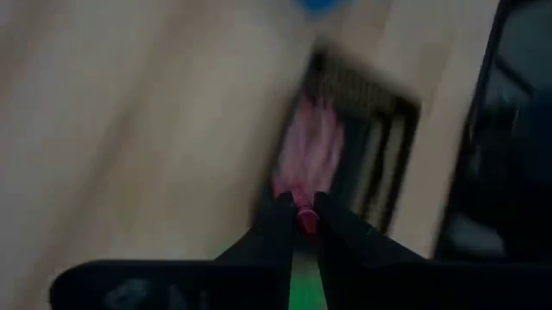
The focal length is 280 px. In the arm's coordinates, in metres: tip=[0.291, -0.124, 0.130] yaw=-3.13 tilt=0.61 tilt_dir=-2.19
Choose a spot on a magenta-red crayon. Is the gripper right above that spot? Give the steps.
Magenta-red crayon: at (304, 214)
Where the gripper would land: (228, 200)
Gap right in the image ≈ -0.007 m, ignoring height (the point only appears right of the landing spot because of the viewpoint)
Gap up in the image ≈ -0.003 m
Image right, in the arm's axes = (cos(yaw), sin(yaw)) = (cos(-3.13), sin(-3.13)) = (-1.000, -0.012)
Image up, in the arm's axes = (-sin(yaw), cos(yaw)) = (0.012, -1.000)
Move = gap right × image right + gap up × image up = -0.007 × (-1.000, -0.012) + (-0.003) × (0.012, -1.000) = (0.007, 0.003) m
New position = tip + move = (0.291, -0.124) + (0.007, 0.003) = (0.298, -0.121) m
Length of the move = √(0.007² + 0.003²) = 0.008 m
Lined up (within 0.02 m)? 0.008 < 0.02, so yes
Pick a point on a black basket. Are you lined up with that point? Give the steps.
Black basket: at (362, 164)
Where the gripper would land: (228, 200)
Gap right in the image ≈ 0.125 m
Gap up in the image ≈ 0.034 m
Image right, in the arm's axes = (cos(yaw), sin(yaw)) = (cos(-3.13), sin(-3.13)) = (-1.000, -0.012)
Image up, in the arm's axes = (-sin(yaw), cos(yaw)) = (0.012, -1.000)
Move = gap right × image right + gap up × image up = 0.125 × (-1.000, -0.012) + 0.034 × (0.012, -1.000) = (-0.125, -0.036) m
New position = tip + move = (0.291, -0.124) + (-0.125, -0.036) = (0.166, -0.160) m
Length of the move = √((-0.125)² + (-0.036)²) = 0.130 m
Lined up (within 0.02 m)? 0.130 ≥ 0.02, so no
